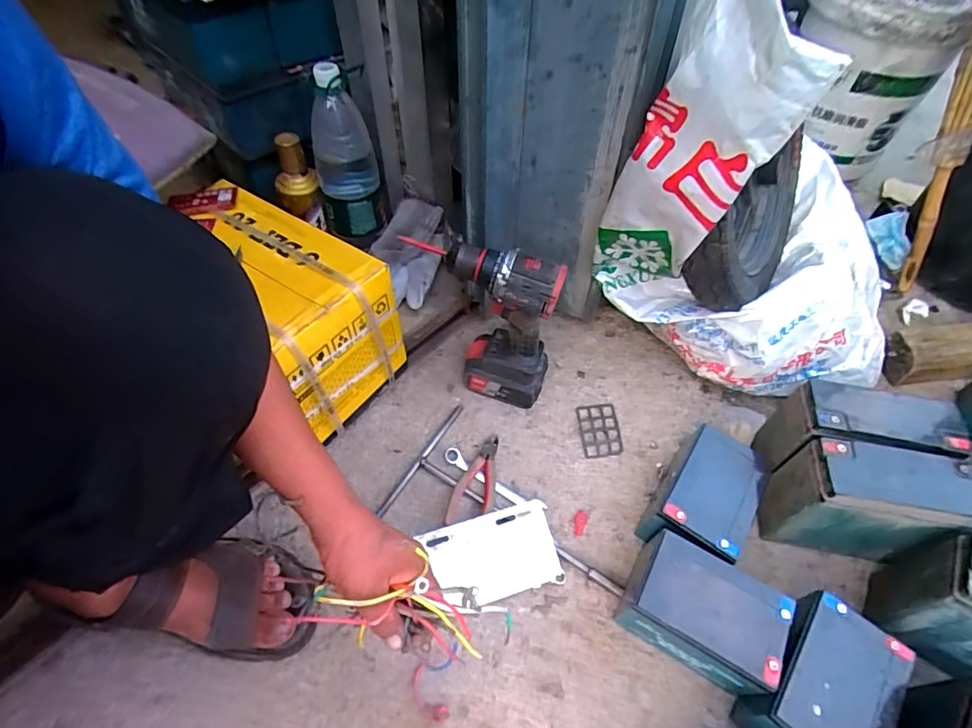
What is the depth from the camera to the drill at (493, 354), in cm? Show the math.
Opposite edges: (517, 250), (517, 407)
Real size parallel to the image plane ≈ 20.9 cm
Apparent size = 407 − 250 = 157 px
Focal length ≈ 510 px
Distance from the camera = focal length × real size / apparent size = 510 × 20.9 / 157 = 67.9 cm
